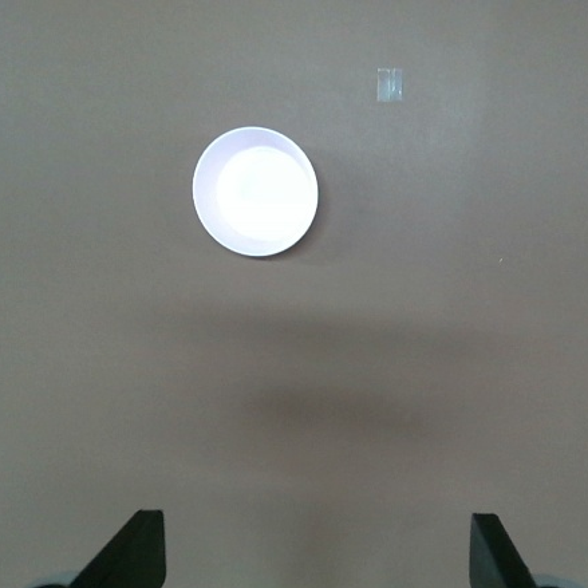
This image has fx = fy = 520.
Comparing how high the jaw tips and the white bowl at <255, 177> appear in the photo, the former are lower.
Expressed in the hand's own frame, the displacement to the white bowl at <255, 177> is 90 mm left, 182 mm up and 381 mm forward.
